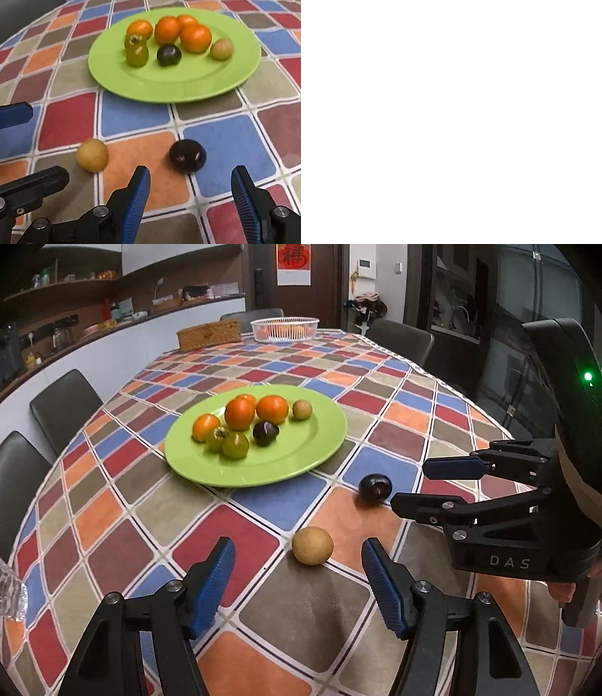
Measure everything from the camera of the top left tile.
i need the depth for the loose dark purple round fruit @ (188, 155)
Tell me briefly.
It's roughly 15.4 cm from the lens.
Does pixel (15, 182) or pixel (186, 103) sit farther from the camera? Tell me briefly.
Pixel (186, 103), by depth.
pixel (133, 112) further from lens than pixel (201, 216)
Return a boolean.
True
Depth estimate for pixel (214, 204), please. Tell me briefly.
14.8 cm, roughly.
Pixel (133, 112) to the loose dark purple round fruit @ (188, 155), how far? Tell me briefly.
~8.4 cm
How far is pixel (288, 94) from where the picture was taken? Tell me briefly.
About 20.2 cm from the camera.
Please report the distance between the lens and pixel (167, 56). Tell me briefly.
I'd say 23.4 cm.
